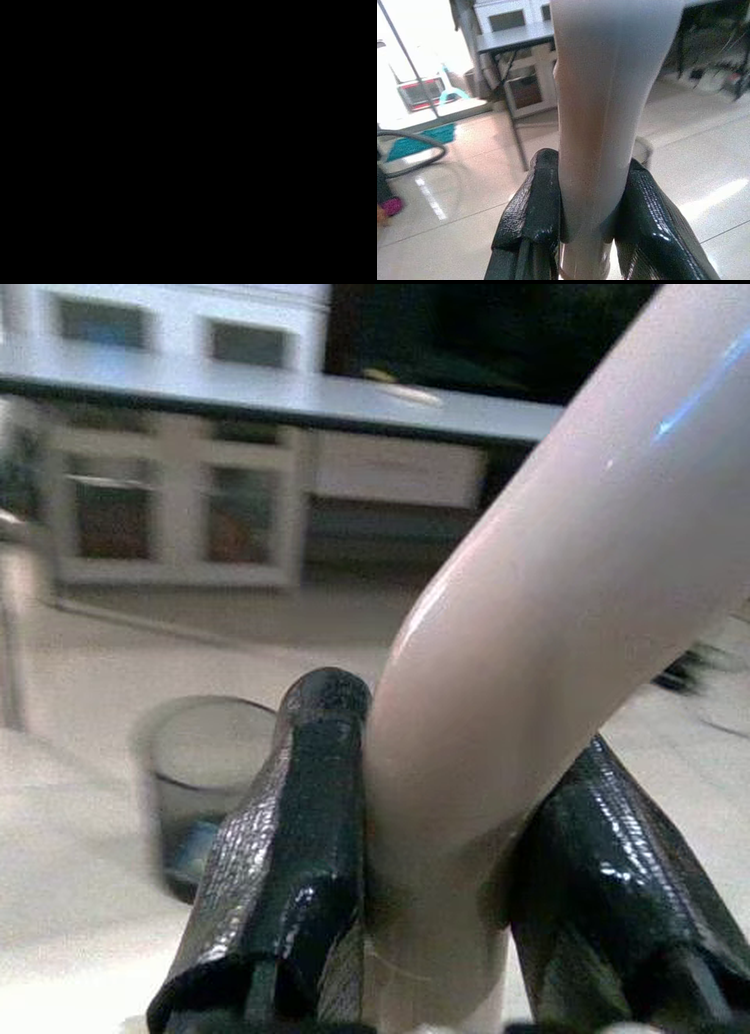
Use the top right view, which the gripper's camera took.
depth at the surface at x=612, y=182: 6.1cm
camera-to-surface at x=723, y=205 distance: 86.3cm
the surface at x=570, y=239 distance from lens: 7.4cm
viewer distance to the surface at x=563, y=264: 8.4cm
farther object (the surface at x=562, y=256 | the surface at x=728, y=196): the surface at x=728, y=196
